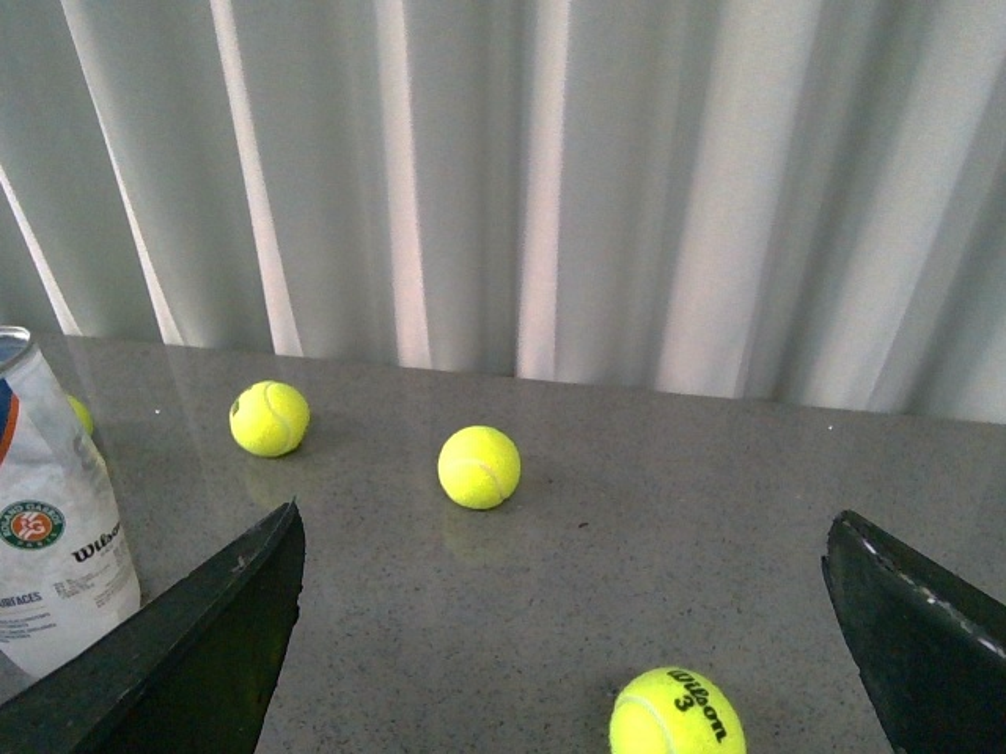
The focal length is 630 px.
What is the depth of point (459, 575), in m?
0.458
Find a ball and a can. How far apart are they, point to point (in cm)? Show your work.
Ball: pixel (676, 713), depth ≈ 29.5 cm
Can: pixel (55, 528), depth ≈ 31.2 cm
Offset across the image ≈ 31.9 cm
Depth offset = 31.2 - 29.5 = 1.7 cm
Total distance = √(offset across the image² + depth offset²) = √(31.9² + 1.7²) = 31.9 cm
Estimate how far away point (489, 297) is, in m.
0.694
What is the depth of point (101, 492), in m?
0.333
